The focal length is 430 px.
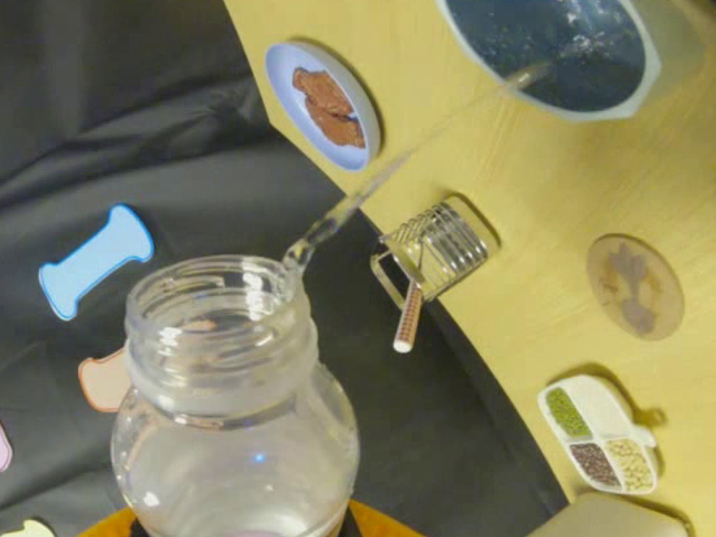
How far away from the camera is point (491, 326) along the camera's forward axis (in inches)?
20.48

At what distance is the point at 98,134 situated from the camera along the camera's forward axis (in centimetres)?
94.9

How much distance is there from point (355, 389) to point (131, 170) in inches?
30.45

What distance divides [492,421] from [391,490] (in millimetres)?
210

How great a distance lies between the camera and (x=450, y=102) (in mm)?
329

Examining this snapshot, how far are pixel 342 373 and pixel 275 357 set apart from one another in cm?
63.4

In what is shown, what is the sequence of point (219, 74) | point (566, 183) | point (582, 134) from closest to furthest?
point (582, 134) < point (566, 183) < point (219, 74)

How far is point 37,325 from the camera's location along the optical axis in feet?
2.465

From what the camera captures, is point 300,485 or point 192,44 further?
point 192,44

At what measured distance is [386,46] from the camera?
0.338 metres

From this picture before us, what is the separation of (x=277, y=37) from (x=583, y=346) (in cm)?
53.7

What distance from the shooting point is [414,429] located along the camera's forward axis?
646 millimetres

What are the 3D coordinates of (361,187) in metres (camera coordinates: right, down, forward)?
(0.010, -0.139, 0.632)

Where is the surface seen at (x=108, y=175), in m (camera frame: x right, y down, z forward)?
(-0.588, -0.292, 0.909)

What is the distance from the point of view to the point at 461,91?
0.308 meters

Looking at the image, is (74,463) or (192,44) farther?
(192,44)

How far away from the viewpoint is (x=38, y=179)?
932mm
